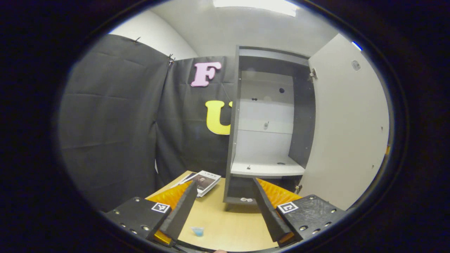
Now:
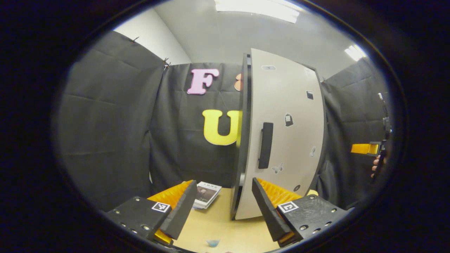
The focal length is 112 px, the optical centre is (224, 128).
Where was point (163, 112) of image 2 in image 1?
[169, 105]
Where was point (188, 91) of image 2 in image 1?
[192, 84]
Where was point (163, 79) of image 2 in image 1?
[168, 74]
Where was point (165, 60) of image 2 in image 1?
[170, 56]
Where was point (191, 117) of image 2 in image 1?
[194, 108]
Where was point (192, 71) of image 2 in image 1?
[196, 65]
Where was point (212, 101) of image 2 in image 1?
[215, 92]
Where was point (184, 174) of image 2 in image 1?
[187, 163]
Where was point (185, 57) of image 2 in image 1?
[191, 51]
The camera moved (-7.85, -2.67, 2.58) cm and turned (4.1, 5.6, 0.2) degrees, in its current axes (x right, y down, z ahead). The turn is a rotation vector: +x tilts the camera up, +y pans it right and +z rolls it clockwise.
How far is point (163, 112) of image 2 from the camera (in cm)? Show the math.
Same point in image 1: (169, 105)
Lens distortion: too large to triangulate
Depth ≈ 92.3 cm
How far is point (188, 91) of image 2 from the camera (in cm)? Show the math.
Same point in image 1: (192, 84)
Lens distortion: too large to triangulate
Depth ≈ 97.7 cm
